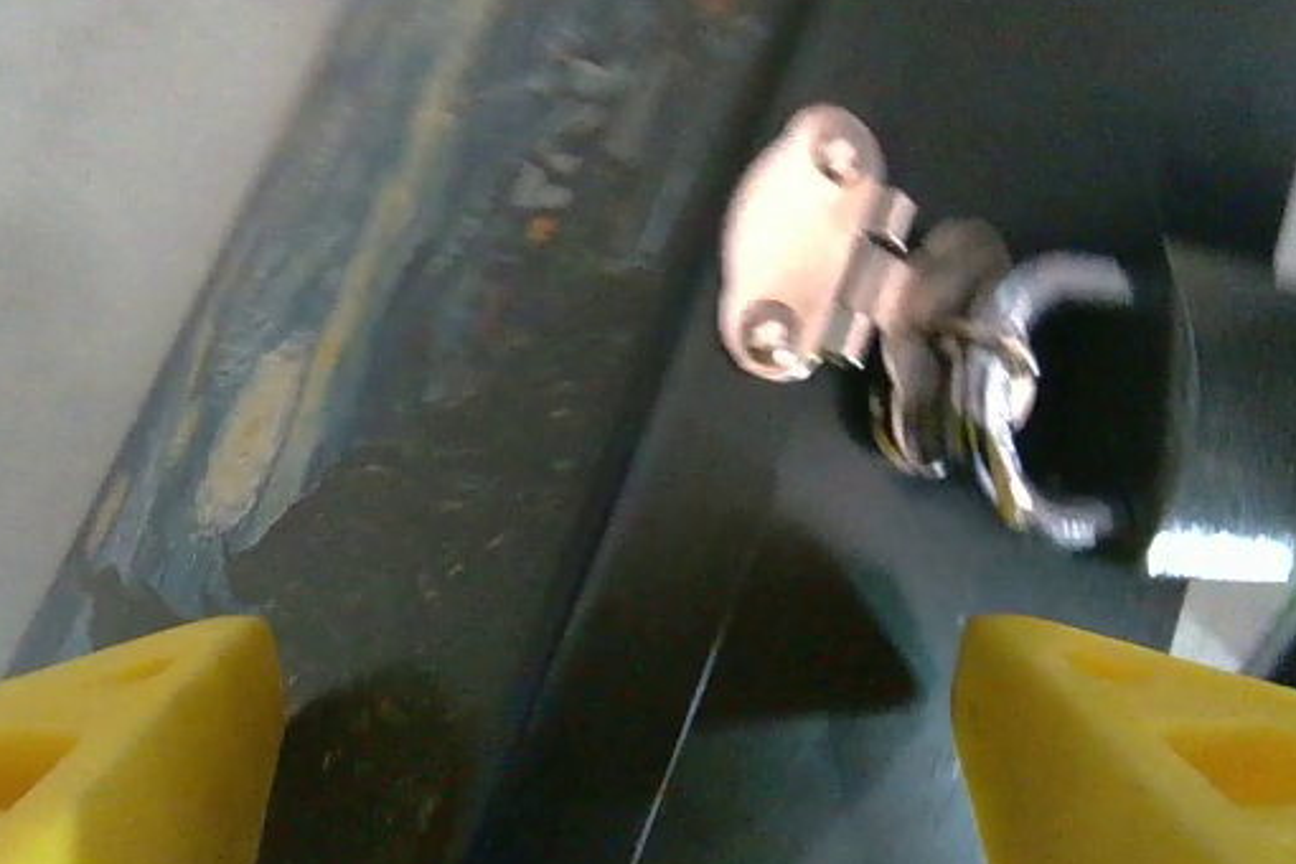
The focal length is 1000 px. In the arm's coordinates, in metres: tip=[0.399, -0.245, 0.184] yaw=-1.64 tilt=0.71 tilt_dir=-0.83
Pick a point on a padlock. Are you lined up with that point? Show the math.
Padlock: pixel (1210, 418)
Spot straight below the gripper: (619, 670)
Offset right in the image ~ 0.053 m
Offset up in the image ~ 0.023 m
Image right, in the arm's axes = (cos(yaw), sin(yaw)) = (cos(-1.64), sin(-1.64)) = (-0.069, -0.998)
Image up, in the arm's axes = (-sin(yaw), cos(yaw)) = (0.998, -0.069)
Move = offset right * image right + offset up * image up = 0.053 * (-0.069, -0.998) + 0.023 * (0.998, -0.069) = (0.019, -0.054) m
Target = tip + move = (0.399, -0.245) + (0.019, -0.054) = (0.418, -0.299) m
Distance to move = sqrt(0.019**2 + (-0.054)**2) = 0.057 m
Lined up (within 0.02 m)? 0.057 >= 0.02, so no
